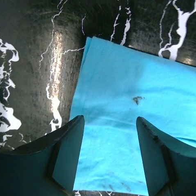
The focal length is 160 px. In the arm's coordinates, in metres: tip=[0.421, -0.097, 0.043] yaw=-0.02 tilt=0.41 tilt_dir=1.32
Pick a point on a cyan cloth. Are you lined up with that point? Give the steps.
Cyan cloth: pixel (144, 101)
Spot straight below the gripper: (107, 104)
Error right in the picture ~ 0.041 m
Error up in the picture ~ 0.001 m
Picture right, in the arm's axes = (cos(yaw), sin(yaw)) = (cos(-0.02), sin(-0.02)) = (1.000, -0.020)
Picture up, in the arm's axes = (-sin(yaw), cos(yaw)) = (0.020, 1.000)
Move = error right * picture right + error up * picture up = 0.041 * (1.000, -0.020) + 0.001 * (0.020, 1.000) = (0.041, 0.000) m
Goal = tip + move = (0.421, -0.097) + (0.041, 0.000) = (0.462, -0.097) m
Length of the move = sqrt(0.041**2 + 0.000**2) = 0.041 m
Lined up (within 0.02 m)? 0.041 >= 0.02, so no
